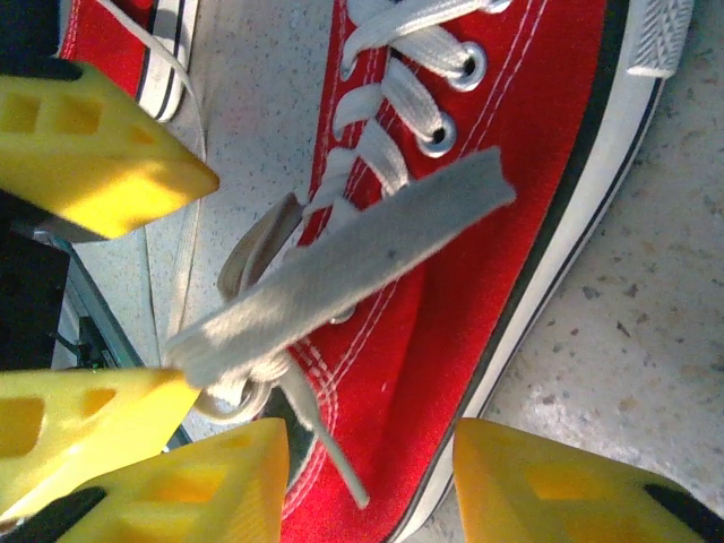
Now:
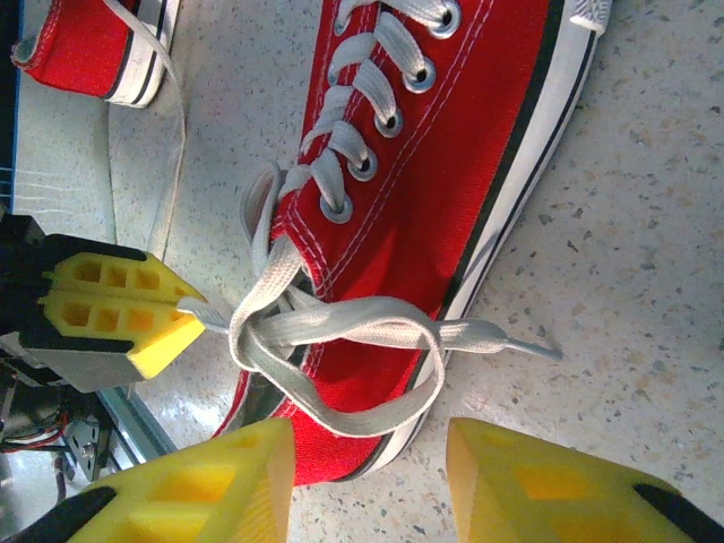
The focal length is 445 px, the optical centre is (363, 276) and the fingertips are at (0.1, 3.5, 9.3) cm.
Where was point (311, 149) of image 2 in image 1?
[311, 225]
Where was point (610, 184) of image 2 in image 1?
[674, 262]
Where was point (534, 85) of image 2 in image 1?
[582, 144]
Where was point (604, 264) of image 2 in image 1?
[663, 356]
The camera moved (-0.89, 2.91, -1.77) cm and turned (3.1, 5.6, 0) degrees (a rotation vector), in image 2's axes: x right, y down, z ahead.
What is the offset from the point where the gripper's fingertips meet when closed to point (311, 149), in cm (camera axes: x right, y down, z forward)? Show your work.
Same point in image 1: (311, 225)
Lens distortion: small
Without the rotation = (311, 225) rotated by (-3.1, -5.6, 0) degrees = (267, 249)
Parallax in y = 249 - 149 = 100 px
Pixels from centre = 249 - 276 = -27 px
Depth = (focal length * move down - pixels from centre * move ahead) / parallax = (445 * 2.91 - (-27) * (-1.77)) / 100 = (1294.95 - 47.79) / 100 = 1247.16 / 100 = 12.5 cm
Right of the camera = (x - centre x) * depth / focal length = (311 - 363) * 12.5 / 445 = -1.5 cm
Down from the camera = (y - centre y) * depth / focal length = (149 - 276) * 12.5 / 445 = -3.6 cm
Offset = (right, down, depth) - fingertips = (-1.5, -3.6, 12.5) - (0.1, 3.5, 9.3) = (-1.6, -7.1, 3.2) cm
If I closed now, would that point be between the fingertips? no
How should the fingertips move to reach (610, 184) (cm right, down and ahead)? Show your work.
Same point in image 1: (674, 262)
Lens distortion: small
Without the rotation = (674, 262) rotated by (-3.1, -5.6, 0) degrees = (613, 286)
Parallax in y = 286 - 184 = 102 px
Pixels from centre = 286 - 276 = 10 px
Depth = (focal length * move down - pixels from centre * move ahead) / parallax = (445 * 2.91 - 10 * (-1.77)) / 102 = (1294.95 - (-17.7)) / 102 = 1312.65 / 102 = 12.9 cm
Right of the camera = (x - centre x) * depth / focal length = (610 - 363) * 12.9 / 445 = 7.2 cm
Down from the camera = (y - centre y) * depth / focal length = (184 - 276) * 12.9 / 445 = -2.7 cm
Offset = (right, down, depth) - fingertips = (7.2, -2.7, 12.9) - (0.1, 3.5, 9.3) = (7.1, -6.2, 3.6) cm
If I closed now, would that point be between the fingertips? no
